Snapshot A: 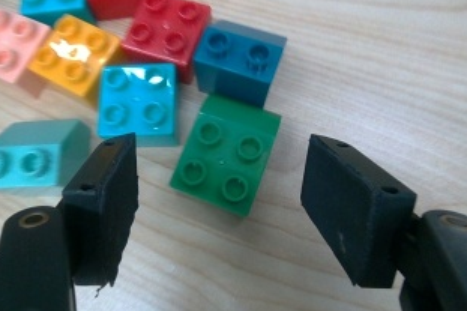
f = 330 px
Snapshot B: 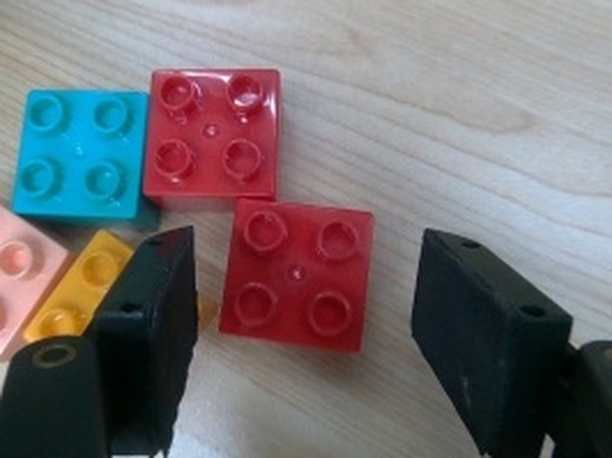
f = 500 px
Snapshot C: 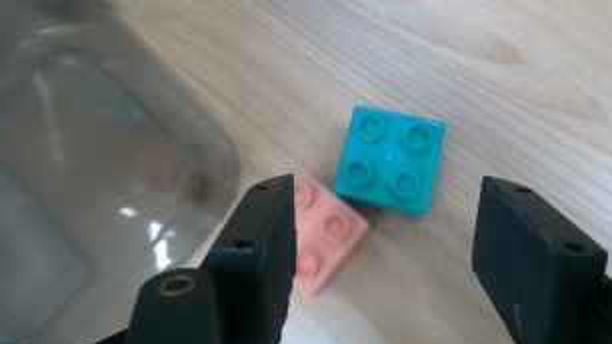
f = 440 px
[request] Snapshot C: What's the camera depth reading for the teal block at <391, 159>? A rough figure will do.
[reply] The scene depth at the teal block at <391, 159> is 0.15m.
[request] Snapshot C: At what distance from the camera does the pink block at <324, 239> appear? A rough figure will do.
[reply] The depth of the pink block at <324, 239> is 0.14m.
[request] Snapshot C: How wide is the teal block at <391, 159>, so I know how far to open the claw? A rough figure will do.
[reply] For the teal block at <391, 159>, the width is 0.03m.
